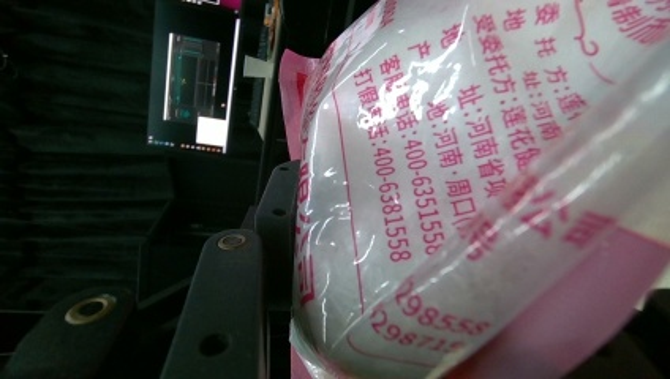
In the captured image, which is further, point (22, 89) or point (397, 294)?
point (22, 89)

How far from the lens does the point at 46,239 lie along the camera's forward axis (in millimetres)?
1914

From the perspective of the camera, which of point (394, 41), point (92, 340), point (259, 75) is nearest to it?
point (92, 340)

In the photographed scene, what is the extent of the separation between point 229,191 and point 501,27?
1.885 m

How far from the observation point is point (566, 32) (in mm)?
70

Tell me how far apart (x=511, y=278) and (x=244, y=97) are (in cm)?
170.2

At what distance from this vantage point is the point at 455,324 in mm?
66

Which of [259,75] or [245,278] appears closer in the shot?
[245,278]

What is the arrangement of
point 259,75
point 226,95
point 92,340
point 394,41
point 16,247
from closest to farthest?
point 92,340
point 394,41
point 259,75
point 226,95
point 16,247

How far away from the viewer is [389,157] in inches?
3.11

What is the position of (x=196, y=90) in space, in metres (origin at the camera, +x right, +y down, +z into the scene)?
(-0.640, -0.459, 1.582)

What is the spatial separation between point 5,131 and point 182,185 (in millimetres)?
935

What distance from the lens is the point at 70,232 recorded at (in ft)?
6.322

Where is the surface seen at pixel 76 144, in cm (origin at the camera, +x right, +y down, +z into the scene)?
(-139.2, -24.4, 183.2)

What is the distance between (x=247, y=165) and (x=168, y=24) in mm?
735

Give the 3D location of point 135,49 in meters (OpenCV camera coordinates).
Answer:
(-1.035, -0.726, 1.761)

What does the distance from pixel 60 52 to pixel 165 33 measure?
0.663m

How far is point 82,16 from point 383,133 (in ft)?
7.316

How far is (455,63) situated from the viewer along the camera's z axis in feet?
0.247

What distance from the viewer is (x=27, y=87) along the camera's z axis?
1734 millimetres

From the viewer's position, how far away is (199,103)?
159.5cm

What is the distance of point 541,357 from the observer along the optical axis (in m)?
0.063

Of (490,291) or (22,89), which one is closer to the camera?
(490,291)
